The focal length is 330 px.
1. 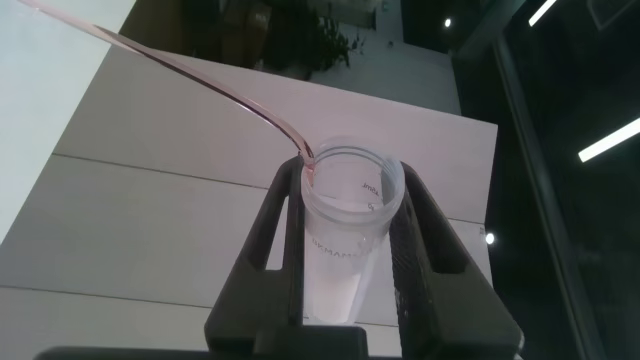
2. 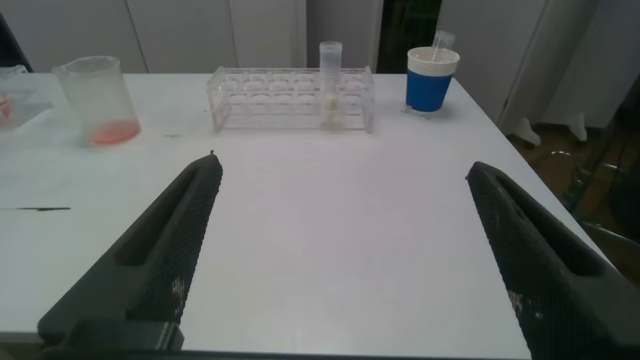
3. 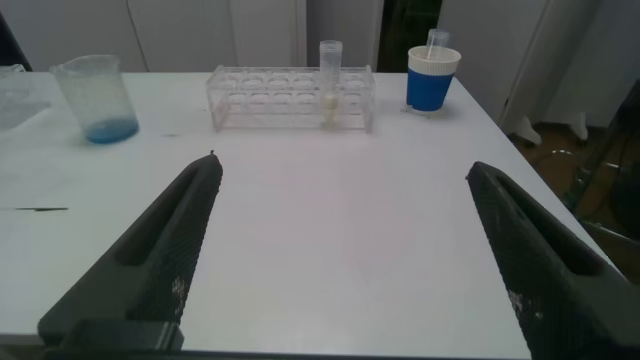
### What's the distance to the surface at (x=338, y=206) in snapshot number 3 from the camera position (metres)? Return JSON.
{"answer_m": 0.36}

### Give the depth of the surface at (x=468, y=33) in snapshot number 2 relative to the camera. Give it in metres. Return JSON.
{"answer_m": 1.43}

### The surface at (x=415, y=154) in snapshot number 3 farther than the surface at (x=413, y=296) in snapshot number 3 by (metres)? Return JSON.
{"answer_m": 0.16}

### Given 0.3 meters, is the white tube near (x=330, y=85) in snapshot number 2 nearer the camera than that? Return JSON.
{"answer": false}

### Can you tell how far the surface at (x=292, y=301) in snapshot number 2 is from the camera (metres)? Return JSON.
{"answer_m": 0.27}

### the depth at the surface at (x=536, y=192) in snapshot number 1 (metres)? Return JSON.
{"answer_m": 3.11}

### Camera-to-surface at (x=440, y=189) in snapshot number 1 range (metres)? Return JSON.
{"answer_m": 1.28}

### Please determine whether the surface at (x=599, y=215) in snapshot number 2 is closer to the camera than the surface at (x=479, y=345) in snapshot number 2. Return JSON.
{"answer": false}

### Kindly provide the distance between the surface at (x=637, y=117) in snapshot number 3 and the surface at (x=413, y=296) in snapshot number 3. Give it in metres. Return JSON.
{"answer_m": 1.00}

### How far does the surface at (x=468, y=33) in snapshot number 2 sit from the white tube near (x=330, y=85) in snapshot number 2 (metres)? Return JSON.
{"answer_m": 1.27}

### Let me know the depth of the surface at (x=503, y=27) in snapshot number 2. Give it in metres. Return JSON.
{"answer_m": 1.37}

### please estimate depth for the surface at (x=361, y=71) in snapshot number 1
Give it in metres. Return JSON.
{"answer_m": 3.81}

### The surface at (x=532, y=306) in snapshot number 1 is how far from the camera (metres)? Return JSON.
{"answer_m": 2.95}

